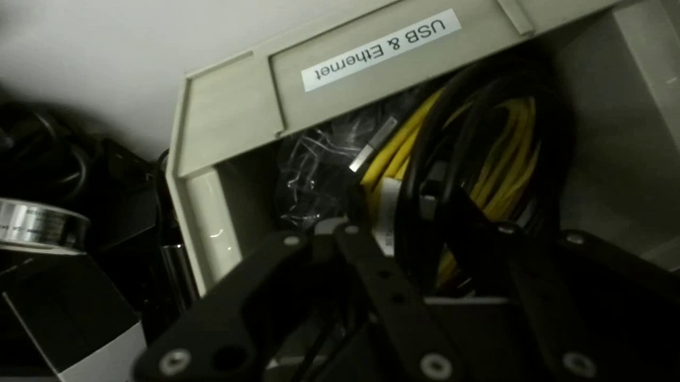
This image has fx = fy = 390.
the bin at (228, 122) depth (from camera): 19 cm.
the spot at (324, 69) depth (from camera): 18 cm.
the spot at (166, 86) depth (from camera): 25 cm.
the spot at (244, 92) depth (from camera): 20 cm.
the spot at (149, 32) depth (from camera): 22 cm.
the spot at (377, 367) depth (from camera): 8 cm.
